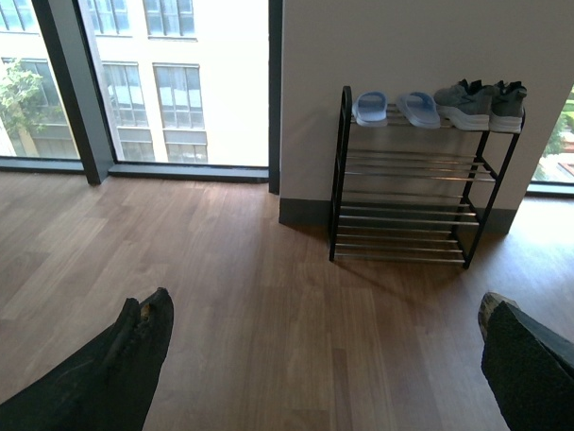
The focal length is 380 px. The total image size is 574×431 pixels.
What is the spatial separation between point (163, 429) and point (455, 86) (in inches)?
44.24

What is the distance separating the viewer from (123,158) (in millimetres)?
1928

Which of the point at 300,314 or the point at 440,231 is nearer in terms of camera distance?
the point at 300,314

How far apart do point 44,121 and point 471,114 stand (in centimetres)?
190.6

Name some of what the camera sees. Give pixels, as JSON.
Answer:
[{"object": "shoe rack", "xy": [406, 193]}]

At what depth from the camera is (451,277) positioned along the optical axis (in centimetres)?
115.8

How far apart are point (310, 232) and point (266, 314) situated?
424 mm

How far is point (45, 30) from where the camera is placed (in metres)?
1.42

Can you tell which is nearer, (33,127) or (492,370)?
(492,370)

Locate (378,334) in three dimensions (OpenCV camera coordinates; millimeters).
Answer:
(235, 305, 962)

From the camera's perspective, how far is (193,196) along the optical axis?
157.6 centimetres

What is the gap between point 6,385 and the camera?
827mm

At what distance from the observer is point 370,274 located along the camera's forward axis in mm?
1158

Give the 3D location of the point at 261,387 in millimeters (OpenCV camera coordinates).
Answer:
(-56, 385, 833)

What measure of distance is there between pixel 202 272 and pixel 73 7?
1201 mm

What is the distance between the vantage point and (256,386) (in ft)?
2.74

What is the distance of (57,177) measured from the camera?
172.2 centimetres

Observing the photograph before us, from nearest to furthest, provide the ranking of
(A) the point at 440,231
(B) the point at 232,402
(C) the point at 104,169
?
1. (B) the point at 232,402
2. (A) the point at 440,231
3. (C) the point at 104,169
